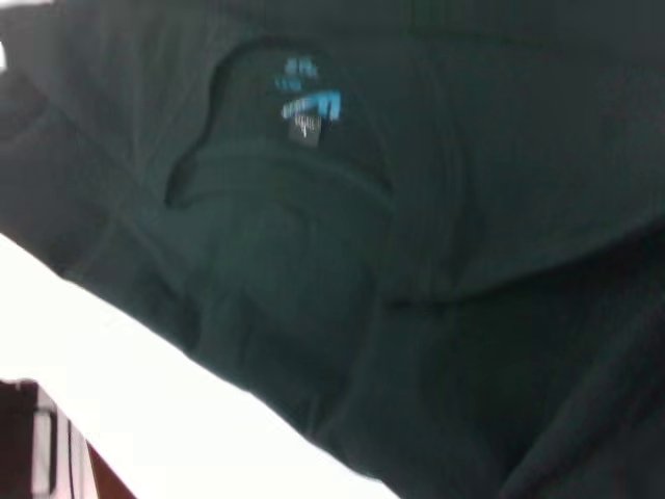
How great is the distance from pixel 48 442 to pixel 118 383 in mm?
432

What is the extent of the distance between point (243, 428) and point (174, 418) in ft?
0.164

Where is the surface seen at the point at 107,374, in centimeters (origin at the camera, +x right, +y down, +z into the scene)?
(-13.1, 7.0, 35.8)

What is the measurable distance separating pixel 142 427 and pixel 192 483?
4.8 centimetres

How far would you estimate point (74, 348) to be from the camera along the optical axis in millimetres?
382

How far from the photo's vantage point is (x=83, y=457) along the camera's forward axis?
2.228 ft

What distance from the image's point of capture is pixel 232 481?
0.286 meters

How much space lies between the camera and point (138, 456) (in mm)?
330

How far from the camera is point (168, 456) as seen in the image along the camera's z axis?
0.315 metres

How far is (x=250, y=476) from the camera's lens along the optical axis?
0.279 m

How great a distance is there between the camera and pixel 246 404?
28.8 cm

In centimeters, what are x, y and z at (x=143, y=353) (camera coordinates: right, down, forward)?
(-10.5, 5.5, 34.0)

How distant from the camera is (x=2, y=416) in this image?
26.52 inches

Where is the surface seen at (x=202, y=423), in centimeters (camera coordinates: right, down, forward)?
(-6.6, 8.3, 30.4)

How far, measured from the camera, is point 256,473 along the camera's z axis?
0.278 meters
